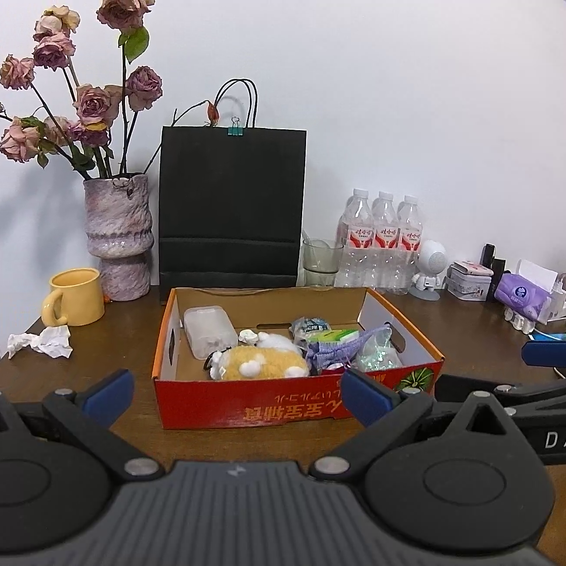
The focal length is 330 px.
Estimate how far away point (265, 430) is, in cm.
32.9
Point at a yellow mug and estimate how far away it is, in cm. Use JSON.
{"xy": [76, 296], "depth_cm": 49.9}
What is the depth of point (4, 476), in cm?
4.5
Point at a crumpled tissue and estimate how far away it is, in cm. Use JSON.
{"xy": [44, 344], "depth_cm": 43.5}
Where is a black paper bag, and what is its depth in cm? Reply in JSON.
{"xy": [231, 209], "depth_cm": 55.8}
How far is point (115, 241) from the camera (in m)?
0.556
